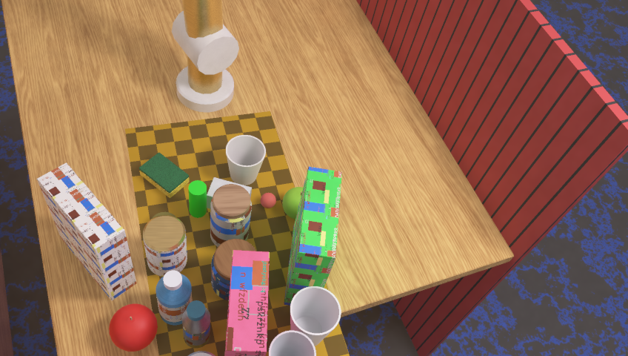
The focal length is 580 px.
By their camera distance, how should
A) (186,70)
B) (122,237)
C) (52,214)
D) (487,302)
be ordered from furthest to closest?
1. (487,302)
2. (186,70)
3. (52,214)
4. (122,237)

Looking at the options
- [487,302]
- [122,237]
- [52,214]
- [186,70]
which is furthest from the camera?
[487,302]

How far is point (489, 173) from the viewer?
49.60 inches

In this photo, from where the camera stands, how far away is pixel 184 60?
4.664 feet

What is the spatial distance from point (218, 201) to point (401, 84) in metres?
0.653

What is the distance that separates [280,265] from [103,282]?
329 mm

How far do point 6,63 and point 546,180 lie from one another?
1996 mm

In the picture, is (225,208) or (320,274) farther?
(225,208)

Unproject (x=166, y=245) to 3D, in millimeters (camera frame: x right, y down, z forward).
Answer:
(-255, 118, 1012)

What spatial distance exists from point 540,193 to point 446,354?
859mm

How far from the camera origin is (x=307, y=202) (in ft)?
3.227

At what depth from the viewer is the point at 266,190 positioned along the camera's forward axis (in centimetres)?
124.1

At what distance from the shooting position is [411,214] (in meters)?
1.263

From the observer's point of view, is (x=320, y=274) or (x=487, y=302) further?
(x=487, y=302)

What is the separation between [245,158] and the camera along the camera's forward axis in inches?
49.42

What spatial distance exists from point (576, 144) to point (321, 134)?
0.557m

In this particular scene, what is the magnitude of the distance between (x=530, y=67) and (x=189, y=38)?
0.672 metres

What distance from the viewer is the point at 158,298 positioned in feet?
3.198

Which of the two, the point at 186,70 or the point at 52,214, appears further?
the point at 186,70

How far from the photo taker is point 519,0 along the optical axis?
1063mm

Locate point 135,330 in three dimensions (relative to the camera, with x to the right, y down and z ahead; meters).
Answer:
(-0.295, 0.251, 0.962)

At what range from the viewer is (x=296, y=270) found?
980 mm

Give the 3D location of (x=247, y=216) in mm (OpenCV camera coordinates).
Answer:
(-122, 72, 1071)
